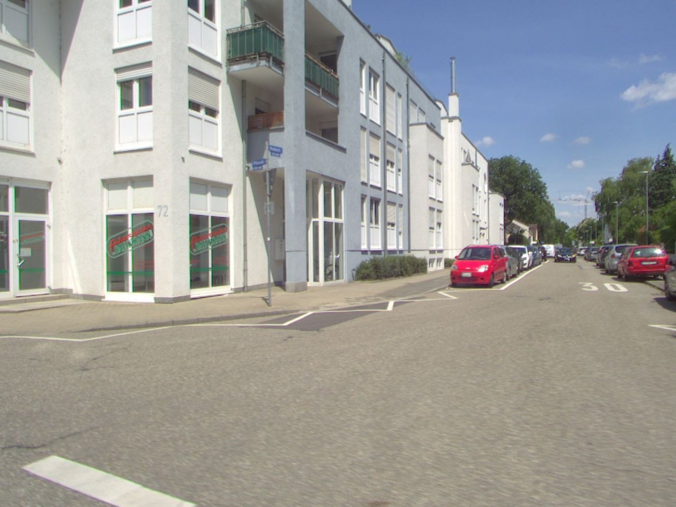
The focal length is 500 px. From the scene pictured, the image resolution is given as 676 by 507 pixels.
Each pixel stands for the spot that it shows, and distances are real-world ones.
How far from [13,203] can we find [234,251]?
19.9 ft

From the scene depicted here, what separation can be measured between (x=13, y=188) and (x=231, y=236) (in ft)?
19.6

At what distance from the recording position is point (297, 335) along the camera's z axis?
348 inches

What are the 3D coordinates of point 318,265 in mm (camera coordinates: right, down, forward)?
(-789, 480, 20413)

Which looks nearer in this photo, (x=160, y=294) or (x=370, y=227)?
(x=160, y=294)

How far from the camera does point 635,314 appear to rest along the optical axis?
419 inches

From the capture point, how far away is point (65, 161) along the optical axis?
598 inches

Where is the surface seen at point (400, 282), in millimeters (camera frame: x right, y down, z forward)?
(2549, 1125, 19941)

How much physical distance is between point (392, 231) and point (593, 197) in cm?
6171

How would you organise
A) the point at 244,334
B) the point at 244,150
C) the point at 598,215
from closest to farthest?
the point at 244,334 < the point at 244,150 < the point at 598,215

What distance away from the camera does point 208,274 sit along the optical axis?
14818 mm

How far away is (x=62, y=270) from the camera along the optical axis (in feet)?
49.9

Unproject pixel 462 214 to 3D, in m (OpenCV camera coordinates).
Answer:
(9.87, -2.94, 39.03)

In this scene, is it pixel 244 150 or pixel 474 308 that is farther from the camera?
pixel 244 150

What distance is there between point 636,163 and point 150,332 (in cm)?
7787

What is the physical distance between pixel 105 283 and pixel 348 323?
8.18m

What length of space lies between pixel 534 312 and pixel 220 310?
24.1 ft

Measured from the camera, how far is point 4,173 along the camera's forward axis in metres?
13.7

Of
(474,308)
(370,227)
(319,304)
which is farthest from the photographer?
(370,227)

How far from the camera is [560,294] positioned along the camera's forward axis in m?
15.3

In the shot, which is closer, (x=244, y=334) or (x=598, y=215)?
(x=244, y=334)

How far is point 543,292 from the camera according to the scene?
1593 cm

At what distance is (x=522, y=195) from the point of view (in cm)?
6556
